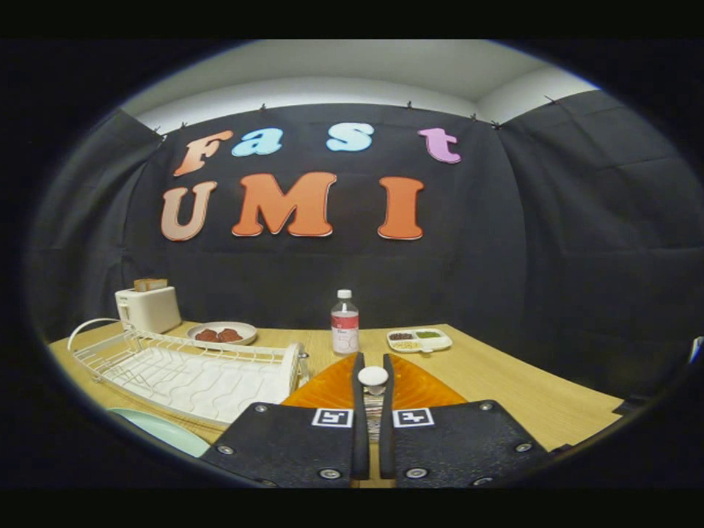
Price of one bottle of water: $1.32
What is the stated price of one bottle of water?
$1.32
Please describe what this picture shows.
A fisheye view shows a black gripper over a wooden table holding a dish rack, a toaster, a bottle and plates of food, with colourful letters on a black curtain behind.
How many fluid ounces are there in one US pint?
16 fluid ounces
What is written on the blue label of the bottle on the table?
The label is pink and white, not blue.
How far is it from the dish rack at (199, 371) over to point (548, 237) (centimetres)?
about 115.5 centimeters
